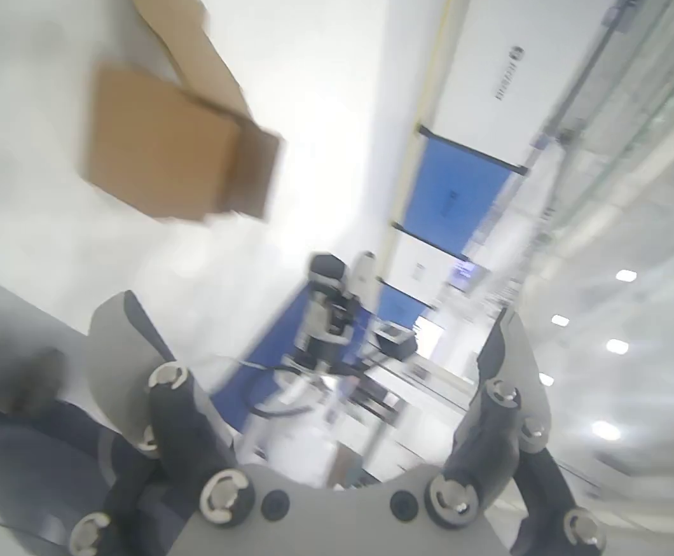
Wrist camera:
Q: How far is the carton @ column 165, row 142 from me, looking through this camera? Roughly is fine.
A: About 0.2 metres.
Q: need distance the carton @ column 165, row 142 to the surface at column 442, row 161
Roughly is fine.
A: About 3.6 metres.
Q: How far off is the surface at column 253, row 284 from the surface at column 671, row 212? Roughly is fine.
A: About 6.1 metres.
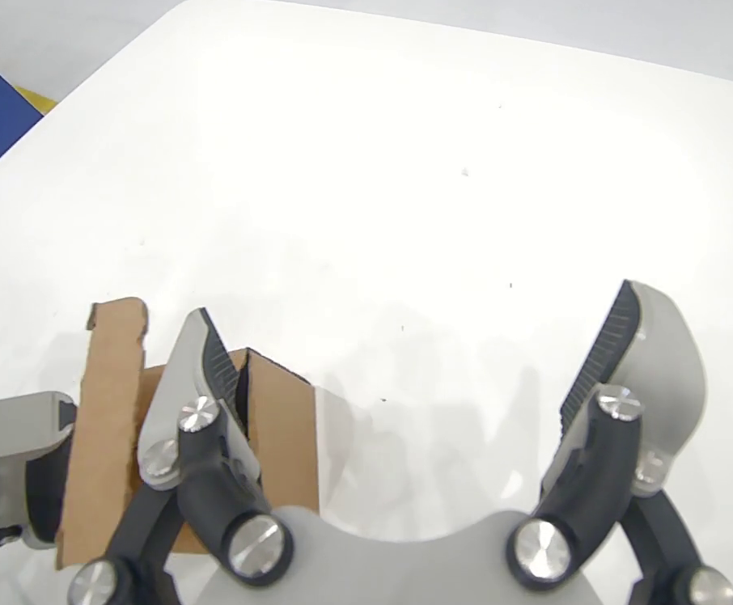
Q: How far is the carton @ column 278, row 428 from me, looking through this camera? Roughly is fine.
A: About 0.2 metres.
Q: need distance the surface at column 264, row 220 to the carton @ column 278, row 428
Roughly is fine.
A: About 0.2 metres.
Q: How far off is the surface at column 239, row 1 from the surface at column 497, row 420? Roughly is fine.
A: About 0.6 metres.
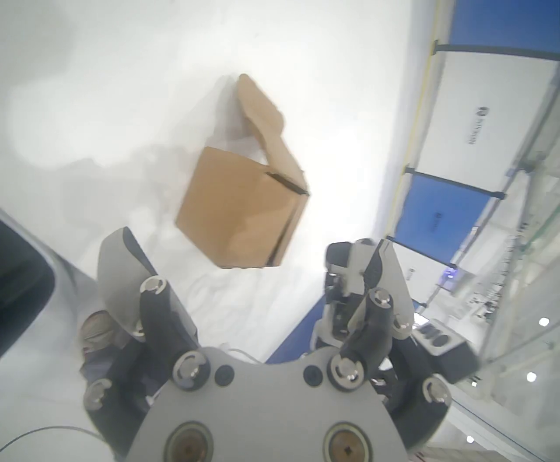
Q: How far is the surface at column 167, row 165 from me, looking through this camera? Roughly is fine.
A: About 0.2 metres.
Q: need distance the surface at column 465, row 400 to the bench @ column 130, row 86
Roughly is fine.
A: About 6.9 metres.
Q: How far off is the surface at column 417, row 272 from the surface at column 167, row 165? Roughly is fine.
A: About 4.7 metres.
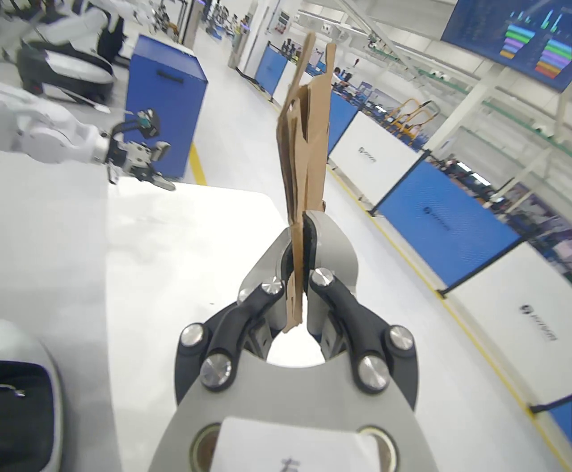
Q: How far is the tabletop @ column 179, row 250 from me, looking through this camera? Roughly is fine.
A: About 0.6 metres.
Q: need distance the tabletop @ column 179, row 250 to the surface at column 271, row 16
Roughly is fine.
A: About 6.5 metres.
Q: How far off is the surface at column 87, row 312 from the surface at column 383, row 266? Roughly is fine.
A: About 2.7 metres.
